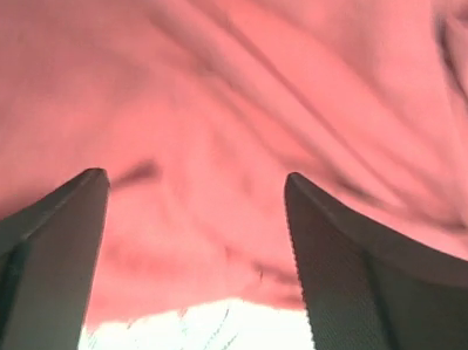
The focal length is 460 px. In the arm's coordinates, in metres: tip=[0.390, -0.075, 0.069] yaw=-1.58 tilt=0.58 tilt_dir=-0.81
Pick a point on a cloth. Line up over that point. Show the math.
Cloth: at (201, 21)
Where the gripper would land: (134, 109)
Gap right in the picture ≈ 0.030 m
Gap up in the picture ≈ 0.035 m
Picture right, in the arm's axes = (cos(yaw), sin(yaw)) = (cos(-1.58), sin(-1.58)) = (-0.009, -1.000)
Picture up, in the arm's axes = (-sin(yaw), cos(yaw)) = (1.000, -0.009)
Move = gap right × picture right + gap up × picture up = 0.030 × (-0.009, -1.000) + 0.035 × (1.000, -0.009) = (0.035, -0.030) m
New position = tip + move = (0.390, -0.075) + (0.035, -0.030) = (0.425, -0.105) m
Length of the move = √(0.035² + (-0.030)²) = 0.046 m
Lined up to begin with (within 0.02 m)? 0.046 ≥ 0.02, so no
